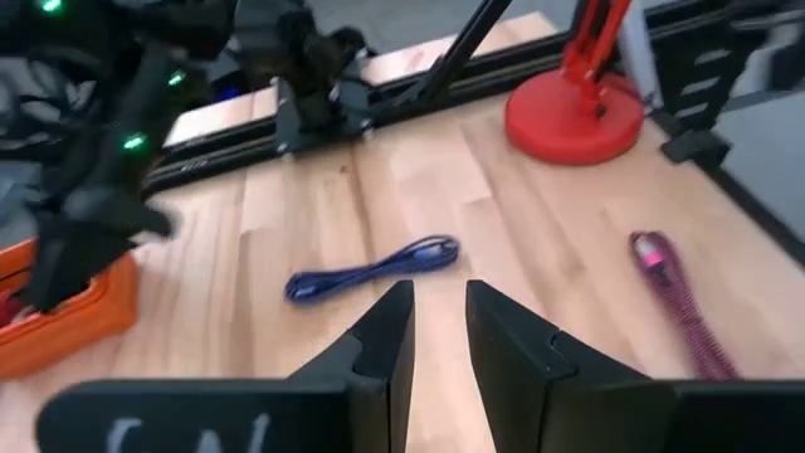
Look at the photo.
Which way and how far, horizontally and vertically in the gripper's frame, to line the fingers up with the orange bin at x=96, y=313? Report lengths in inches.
Aligning the claw with the orange bin at x=96, y=313 in the end effector's frame takes 11.6 inches to the left and 5.6 inches down.
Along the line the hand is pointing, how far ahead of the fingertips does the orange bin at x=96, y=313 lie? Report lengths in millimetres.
224 millimetres along the approach axis.
